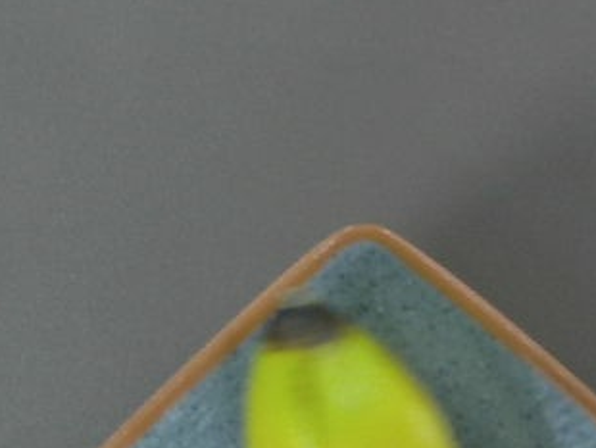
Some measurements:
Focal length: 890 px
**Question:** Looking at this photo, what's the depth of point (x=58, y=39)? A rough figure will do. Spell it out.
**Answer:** Ten inches.

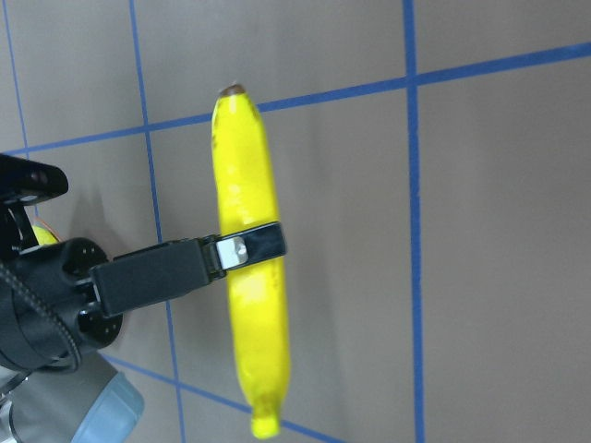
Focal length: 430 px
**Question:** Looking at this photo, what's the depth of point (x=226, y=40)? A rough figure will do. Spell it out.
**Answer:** Twenty inches.

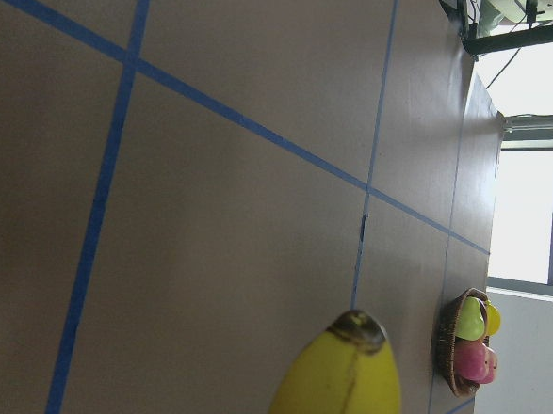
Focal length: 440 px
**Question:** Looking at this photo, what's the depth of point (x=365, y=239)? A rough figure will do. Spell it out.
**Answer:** Twenty-four inches.

